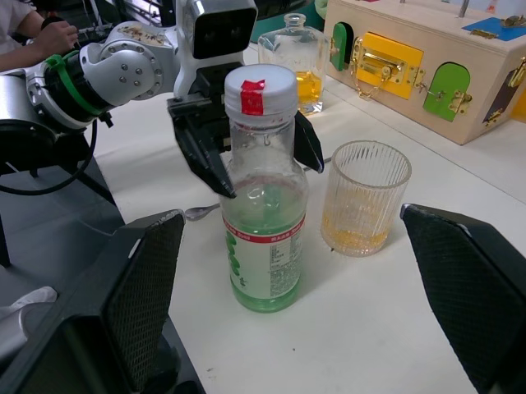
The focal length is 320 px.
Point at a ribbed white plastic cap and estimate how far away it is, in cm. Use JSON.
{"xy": [260, 91], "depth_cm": 15.6}
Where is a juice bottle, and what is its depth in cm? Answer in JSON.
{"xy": [264, 238], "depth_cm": 21.4}
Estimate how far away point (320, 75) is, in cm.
47.8
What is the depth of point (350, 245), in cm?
31.3
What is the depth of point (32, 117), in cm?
28.6
